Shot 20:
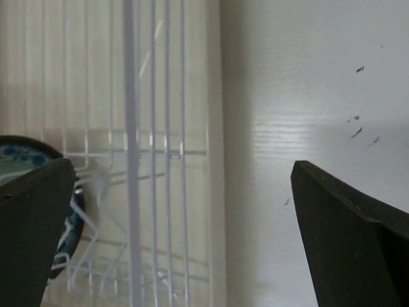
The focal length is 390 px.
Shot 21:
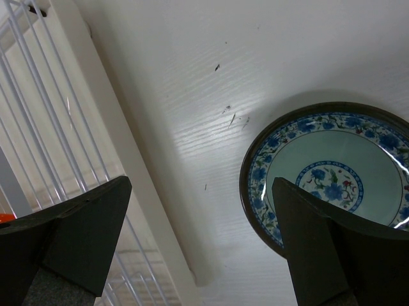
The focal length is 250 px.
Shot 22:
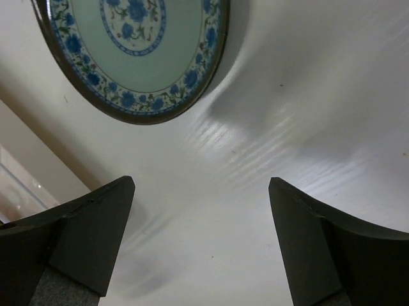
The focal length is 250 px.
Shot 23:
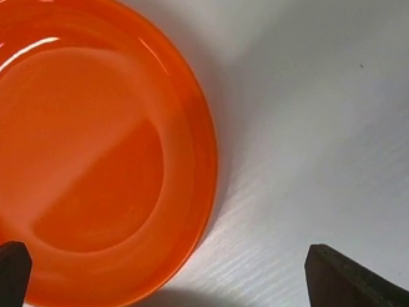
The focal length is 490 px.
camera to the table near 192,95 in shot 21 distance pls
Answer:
246 mm
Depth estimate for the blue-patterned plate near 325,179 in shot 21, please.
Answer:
212 mm
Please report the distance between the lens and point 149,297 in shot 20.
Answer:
378 mm
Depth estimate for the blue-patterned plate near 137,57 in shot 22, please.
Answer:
176 mm
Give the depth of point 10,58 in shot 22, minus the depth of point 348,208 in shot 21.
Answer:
32 mm
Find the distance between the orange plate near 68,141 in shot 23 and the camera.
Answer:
231 mm
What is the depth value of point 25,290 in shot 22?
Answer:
67 mm
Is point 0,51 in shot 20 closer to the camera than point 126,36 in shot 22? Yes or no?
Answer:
No
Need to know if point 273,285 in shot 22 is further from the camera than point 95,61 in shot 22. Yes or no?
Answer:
Yes
